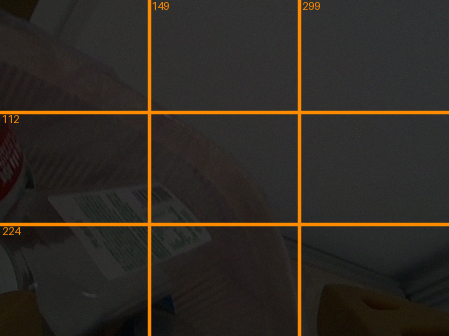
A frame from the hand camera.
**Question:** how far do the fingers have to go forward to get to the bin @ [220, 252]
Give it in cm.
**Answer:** 15.1

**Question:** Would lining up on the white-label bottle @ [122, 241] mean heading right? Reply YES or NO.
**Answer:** NO.

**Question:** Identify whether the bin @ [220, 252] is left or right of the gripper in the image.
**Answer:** right

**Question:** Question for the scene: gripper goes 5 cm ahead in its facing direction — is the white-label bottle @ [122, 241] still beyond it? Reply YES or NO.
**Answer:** YES.

